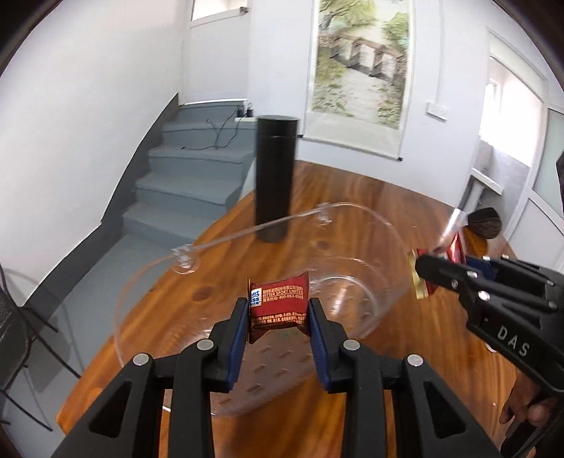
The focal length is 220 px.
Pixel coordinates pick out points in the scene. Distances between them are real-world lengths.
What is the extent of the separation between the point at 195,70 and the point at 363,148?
162.0cm

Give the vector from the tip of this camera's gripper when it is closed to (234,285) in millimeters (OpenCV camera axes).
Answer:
(-62, 22, 173)

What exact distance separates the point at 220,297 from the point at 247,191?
1351 millimetres

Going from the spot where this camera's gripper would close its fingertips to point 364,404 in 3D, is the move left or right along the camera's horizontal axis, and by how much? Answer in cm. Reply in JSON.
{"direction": "right", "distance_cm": 2.5}

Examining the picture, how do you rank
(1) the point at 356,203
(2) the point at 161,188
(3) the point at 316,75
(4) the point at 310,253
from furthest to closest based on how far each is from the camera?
(2) the point at 161,188 > (3) the point at 316,75 > (1) the point at 356,203 > (4) the point at 310,253

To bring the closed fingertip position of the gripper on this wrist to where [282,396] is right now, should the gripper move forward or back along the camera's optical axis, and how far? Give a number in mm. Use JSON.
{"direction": "forward", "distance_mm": 60}

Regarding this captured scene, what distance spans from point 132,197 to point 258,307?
1856 millimetres

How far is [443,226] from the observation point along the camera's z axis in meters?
0.490

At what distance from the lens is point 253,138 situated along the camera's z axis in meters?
1.407

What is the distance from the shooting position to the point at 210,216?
1.390 m

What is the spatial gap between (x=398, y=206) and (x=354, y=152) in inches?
41.97

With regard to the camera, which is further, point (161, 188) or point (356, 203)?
point (161, 188)

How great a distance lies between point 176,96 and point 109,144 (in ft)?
2.784

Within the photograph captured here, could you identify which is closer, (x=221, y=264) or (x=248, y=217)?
(x=221, y=264)

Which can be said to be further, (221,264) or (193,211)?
(193,211)

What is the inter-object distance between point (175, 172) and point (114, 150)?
1.836 ft

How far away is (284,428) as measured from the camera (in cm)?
16.1

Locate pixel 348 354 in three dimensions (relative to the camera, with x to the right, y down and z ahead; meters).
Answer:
(0.026, 0.040, 0.070)

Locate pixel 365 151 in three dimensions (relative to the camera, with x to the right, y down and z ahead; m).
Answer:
(0.638, -0.693, 1.384)

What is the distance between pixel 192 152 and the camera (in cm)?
144.3

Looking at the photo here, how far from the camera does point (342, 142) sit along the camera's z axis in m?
1.403

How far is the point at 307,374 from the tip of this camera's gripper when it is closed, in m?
0.133

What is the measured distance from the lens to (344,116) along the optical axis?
127.9 centimetres

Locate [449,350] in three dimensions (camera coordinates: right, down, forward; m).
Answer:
(0.255, 0.154, 0.218)

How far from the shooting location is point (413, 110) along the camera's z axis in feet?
3.490

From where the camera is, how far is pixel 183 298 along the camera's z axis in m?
0.278

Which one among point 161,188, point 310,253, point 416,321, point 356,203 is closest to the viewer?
point 416,321
